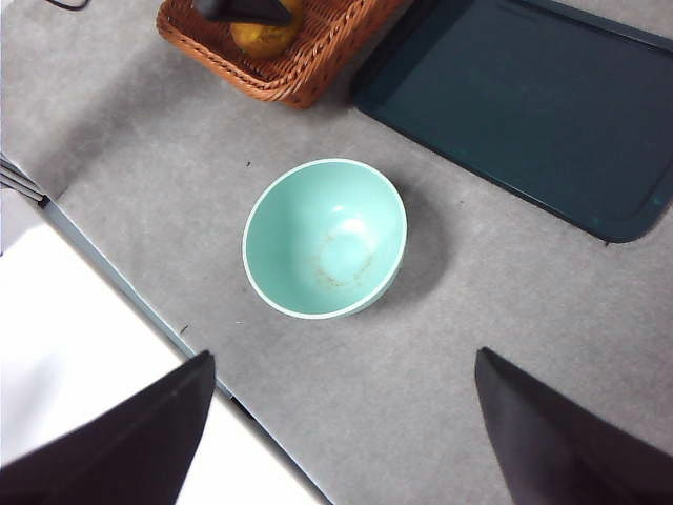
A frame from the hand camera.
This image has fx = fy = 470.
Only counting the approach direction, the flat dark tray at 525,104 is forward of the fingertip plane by 0.291 m.
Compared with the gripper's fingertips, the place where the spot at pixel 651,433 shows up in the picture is lower.
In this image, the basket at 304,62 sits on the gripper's left.
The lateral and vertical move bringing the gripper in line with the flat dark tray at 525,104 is 0.143 m to the right and 0.044 m up.
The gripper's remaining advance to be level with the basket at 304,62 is 0.303 m.
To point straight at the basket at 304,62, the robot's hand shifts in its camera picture up.
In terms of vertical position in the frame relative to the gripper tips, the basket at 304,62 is further up.
